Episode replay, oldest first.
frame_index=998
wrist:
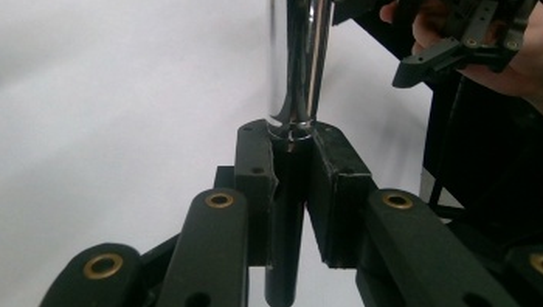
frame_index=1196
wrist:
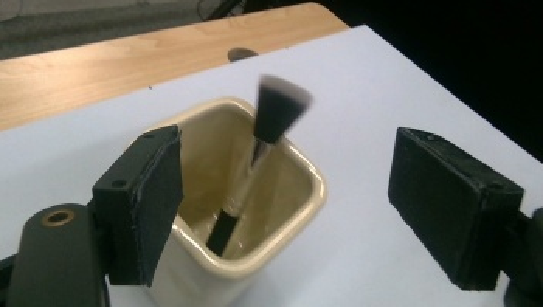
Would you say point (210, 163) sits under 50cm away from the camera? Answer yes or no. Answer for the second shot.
yes

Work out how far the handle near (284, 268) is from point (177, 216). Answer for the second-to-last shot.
They're about 8.6cm apart.

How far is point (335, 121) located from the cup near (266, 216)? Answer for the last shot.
Close to 19.6cm.

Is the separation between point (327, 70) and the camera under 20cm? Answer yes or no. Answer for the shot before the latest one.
no

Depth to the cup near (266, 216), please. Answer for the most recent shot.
It's about 21.6cm away.

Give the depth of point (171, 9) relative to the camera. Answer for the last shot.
The camera is 170.3cm from point (171, 9).

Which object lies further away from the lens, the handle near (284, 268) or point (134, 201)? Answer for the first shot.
The farther one is point (134, 201).

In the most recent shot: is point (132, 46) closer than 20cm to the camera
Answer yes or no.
no

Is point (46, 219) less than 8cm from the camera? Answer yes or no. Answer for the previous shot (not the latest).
no

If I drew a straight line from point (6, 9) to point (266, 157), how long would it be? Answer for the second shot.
Straight line: 169.4cm.

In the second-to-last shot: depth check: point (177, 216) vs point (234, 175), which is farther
Probably point (177, 216).

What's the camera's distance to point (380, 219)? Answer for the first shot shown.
Somewhere near 6.9cm.

